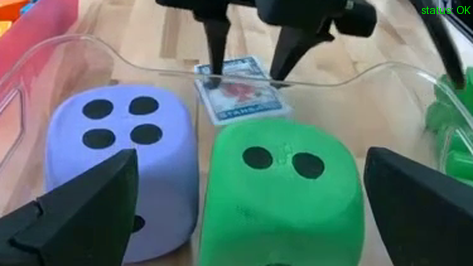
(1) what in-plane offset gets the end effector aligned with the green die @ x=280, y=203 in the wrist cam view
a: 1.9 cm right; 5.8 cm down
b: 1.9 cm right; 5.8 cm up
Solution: a: 1.9 cm right; 5.8 cm down
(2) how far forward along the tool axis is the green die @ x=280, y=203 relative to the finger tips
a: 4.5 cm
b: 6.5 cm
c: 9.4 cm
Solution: b: 6.5 cm
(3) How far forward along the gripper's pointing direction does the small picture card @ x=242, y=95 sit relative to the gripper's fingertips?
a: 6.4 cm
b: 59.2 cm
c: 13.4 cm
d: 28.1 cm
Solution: d: 28.1 cm
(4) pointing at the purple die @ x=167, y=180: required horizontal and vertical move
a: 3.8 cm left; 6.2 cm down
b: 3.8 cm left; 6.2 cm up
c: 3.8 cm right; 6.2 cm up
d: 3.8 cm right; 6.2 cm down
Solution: a: 3.8 cm left; 6.2 cm down
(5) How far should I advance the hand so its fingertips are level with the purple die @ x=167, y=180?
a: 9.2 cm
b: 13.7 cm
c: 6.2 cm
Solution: a: 9.2 cm
